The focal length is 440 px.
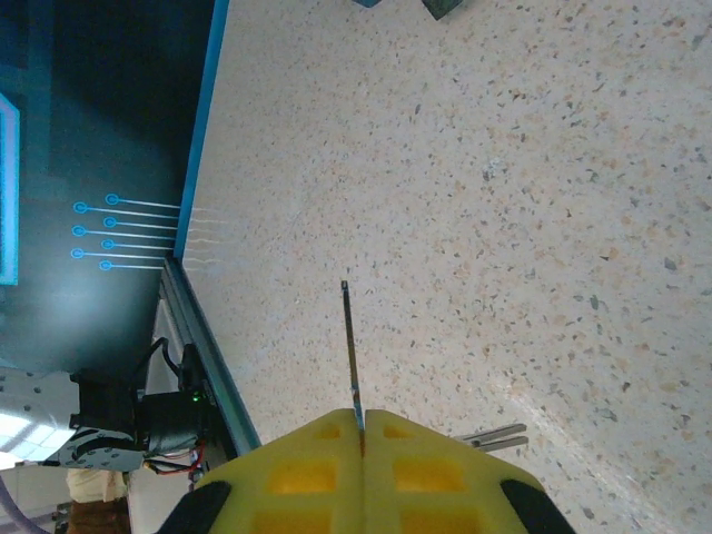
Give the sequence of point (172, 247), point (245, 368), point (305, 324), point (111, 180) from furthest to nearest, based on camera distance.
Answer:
1. point (172, 247)
2. point (111, 180)
3. point (245, 368)
4. point (305, 324)

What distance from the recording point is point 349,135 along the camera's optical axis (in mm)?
286

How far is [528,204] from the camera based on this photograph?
17.6 centimetres

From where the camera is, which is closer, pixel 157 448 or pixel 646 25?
pixel 646 25

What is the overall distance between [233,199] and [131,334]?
0.44 meters

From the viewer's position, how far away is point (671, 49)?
13.7 centimetres

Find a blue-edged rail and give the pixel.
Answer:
(198, 144)

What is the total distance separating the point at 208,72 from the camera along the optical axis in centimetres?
60.3

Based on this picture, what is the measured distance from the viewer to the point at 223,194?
493 mm

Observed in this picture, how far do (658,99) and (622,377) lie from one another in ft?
0.30

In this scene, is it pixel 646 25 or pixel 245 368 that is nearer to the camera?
pixel 646 25

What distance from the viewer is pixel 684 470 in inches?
5.11

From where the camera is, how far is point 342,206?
29.0cm

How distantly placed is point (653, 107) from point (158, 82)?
0.62 m

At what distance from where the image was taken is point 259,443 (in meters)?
0.39

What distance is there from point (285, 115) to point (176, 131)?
34.8cm

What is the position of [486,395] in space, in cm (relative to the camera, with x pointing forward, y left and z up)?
(19.0, -5.6, -5.4)

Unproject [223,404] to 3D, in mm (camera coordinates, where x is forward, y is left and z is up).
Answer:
(449, 139, -137)

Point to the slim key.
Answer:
[350,339]
